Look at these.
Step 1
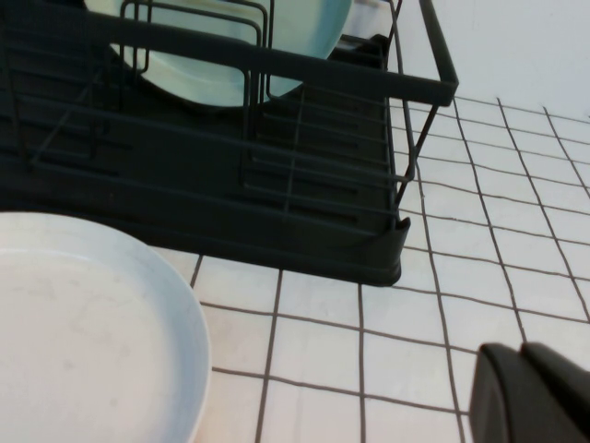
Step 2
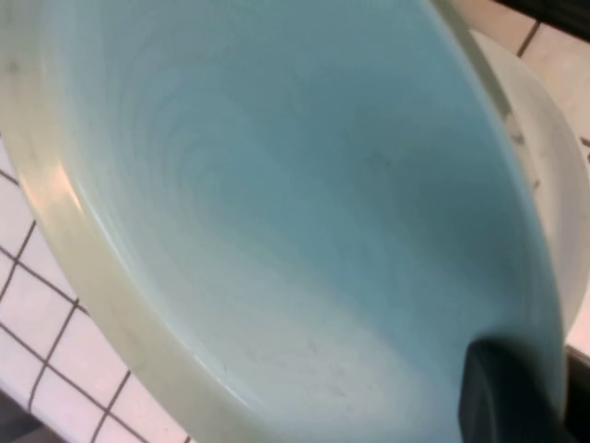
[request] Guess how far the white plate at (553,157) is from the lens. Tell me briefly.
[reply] Estimated at 24.2 cm.
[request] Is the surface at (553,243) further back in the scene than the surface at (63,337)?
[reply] No.
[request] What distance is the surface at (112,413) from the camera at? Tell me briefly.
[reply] 43.7 cm.
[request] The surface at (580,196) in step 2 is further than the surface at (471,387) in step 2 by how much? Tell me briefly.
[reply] Roughly 12.9 cm.
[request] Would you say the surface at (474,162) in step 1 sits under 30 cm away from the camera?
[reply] No.
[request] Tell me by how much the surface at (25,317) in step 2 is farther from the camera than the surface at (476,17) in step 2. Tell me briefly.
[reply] Around 20.0 cm, I think.
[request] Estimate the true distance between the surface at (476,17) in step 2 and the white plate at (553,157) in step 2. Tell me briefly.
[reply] Best guess: 7.3 cm.
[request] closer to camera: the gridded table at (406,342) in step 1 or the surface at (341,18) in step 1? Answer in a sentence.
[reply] The gridded table at (406,342) in step 1 is closer to the camera.
